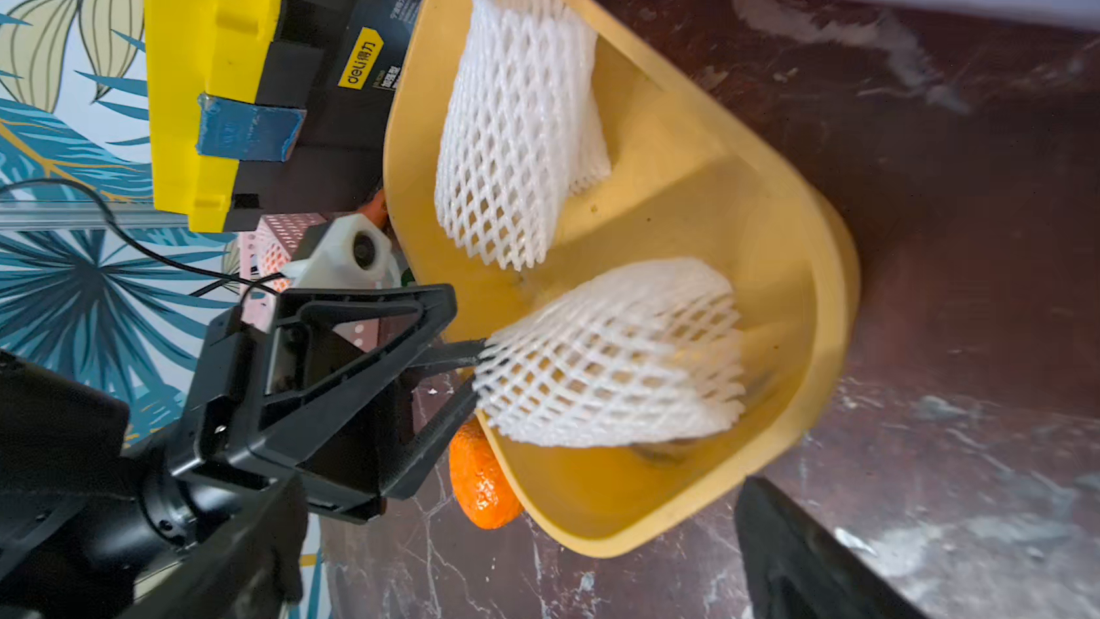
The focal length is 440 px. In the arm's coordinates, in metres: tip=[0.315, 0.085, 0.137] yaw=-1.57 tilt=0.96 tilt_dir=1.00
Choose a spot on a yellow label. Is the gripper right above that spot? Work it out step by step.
Yellow label: at (368, 45)
Where the gripper would land: (719, 409)
Offset right in the picture ≈ -0.199 m
Offset up in the picture ≈ 0.166 m
Picture right, in the arm's axes = (cos(yaw), sin(yaw)) = (cos(-1.57), sin(-1.57)) = (0.001, -1.000)
Picture up, in the arm's axes = (-sin(yaw), cos(yaw)) = (1.000, 0.001)
Move = offset right × picture right + offset up × picture up = -0.199 × (0.001, -1.000) + 0.166 × (1.000, 0.001) = (0.166, 0.199) m
Target = tip + move = (0.315, 0.085) + (0.166, 0.199) = (0.481, 0.284) m
Distance to move = √(0.166² + 0.199²) = 0.259 m
Lined up (within 0.02 m)? 0.259 ≥ 0.02, so no
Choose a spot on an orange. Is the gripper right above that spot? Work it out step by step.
Orange: at (486, 498)
Where the gripper would land: (719, 409)
Offset right in the picture ≈ -0.137 m
Offset up in the picture ≈ -0.086 m
Picture right, in the arm's axes = (cos(yaw), sin(yaw)) = (cos(-1.57), sin(-1.57)) = (0.001, -1.000)
Picture up, in the arm's axes = (-sin(yaw), cos(yaw)) = (1.000, 0.001)
Move = offset right × picture right + offset up × picture up = -0.137 × (0.001, -1.000) + (-0.086) × (1.000, 0.001) = (-0.086, 0.137) m
Target = tip + move = (0.315, 0.085) + (-0.086, 0.137) = (0.229, 0.222) m
Distance to move = √((-0.086)² + 0.137²) = 0.162 m
Lined up (within 0.02 m)? 0.162 ≥ 0.02, so no
